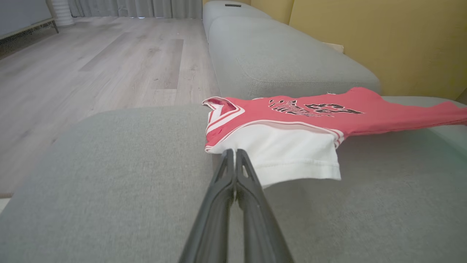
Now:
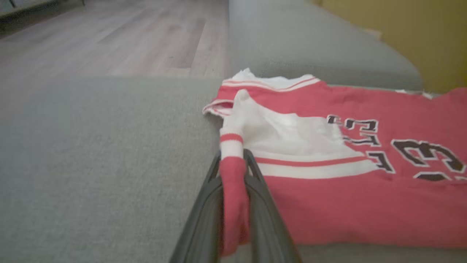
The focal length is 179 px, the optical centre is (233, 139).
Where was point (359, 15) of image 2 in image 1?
[322, 31]
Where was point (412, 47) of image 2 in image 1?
[369, 57]
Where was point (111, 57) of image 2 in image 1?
[96, 84]
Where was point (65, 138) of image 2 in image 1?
[116, 166]
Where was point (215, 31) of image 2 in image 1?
[193, 51]
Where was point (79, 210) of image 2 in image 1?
[153, 217]
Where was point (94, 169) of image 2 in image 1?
[152, 186]
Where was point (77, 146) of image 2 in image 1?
[130, 171]
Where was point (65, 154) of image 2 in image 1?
[122, 179]
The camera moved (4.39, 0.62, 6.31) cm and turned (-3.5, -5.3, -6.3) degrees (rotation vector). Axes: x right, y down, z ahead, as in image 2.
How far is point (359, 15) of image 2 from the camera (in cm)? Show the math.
Same point in image 1: (322, 31)
Lens distortion: too large to triangulate
Depth ≈ 86.6 cm
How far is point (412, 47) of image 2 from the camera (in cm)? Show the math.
Same point in image 1: (369, 57)
Lens distortion: too large to triangulate
Depth ≈ 60.1 cm
